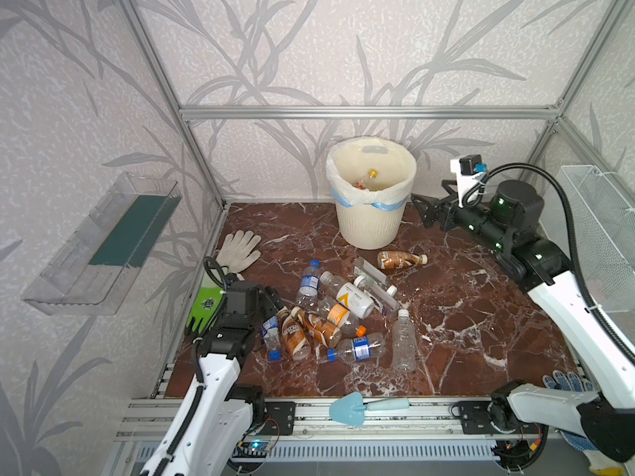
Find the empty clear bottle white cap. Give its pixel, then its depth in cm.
(404, 328), 89.2 cm
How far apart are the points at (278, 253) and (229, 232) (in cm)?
21.5
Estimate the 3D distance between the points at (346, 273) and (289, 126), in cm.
53.4
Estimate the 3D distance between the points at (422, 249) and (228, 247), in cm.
69.4
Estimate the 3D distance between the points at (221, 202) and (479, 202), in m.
1.042
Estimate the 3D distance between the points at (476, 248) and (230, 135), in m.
0.955
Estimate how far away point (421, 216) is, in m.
0.623
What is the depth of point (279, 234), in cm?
113.4
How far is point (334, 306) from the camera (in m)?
0.892
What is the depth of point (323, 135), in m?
1.059
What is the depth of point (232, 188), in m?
1.237
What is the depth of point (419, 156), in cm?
113.4
